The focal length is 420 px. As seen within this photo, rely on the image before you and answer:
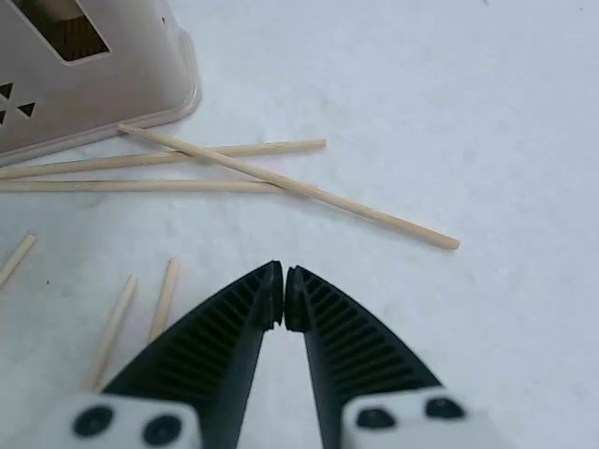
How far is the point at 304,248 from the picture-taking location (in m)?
0.212

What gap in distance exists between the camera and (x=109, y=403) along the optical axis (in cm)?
7.4

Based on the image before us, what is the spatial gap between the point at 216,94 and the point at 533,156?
18.0cm

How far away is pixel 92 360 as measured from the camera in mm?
201

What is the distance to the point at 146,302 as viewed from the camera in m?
0.210

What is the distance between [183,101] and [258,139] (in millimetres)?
48

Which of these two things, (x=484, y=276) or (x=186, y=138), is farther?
(x=186, y=138)

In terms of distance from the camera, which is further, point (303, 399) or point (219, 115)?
point (219, 115)

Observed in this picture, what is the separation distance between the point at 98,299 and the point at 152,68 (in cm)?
11.9

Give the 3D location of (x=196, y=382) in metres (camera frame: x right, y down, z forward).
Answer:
(-0.023, 0.032, 0.086)

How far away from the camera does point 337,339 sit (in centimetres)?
10.1

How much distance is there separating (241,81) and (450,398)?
8.84 inches

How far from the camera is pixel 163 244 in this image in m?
0.221

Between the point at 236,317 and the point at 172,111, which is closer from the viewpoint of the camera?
the point at 236,317

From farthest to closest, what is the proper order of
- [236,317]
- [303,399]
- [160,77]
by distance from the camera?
[160,77], [303,399], [236,317]

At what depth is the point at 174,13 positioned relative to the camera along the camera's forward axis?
28.4 centimetres

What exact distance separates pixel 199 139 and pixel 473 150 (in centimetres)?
15.1

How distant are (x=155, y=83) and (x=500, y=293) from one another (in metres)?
0.200

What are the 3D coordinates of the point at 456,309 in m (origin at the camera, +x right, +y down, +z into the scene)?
(0.067, 0.039, 0.194)

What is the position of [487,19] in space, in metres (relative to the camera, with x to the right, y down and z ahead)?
(0.107, -0.124, 0.255)

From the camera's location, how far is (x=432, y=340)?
190mm

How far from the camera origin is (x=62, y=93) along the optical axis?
0.212 metres

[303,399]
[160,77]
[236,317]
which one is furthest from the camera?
[160,77]
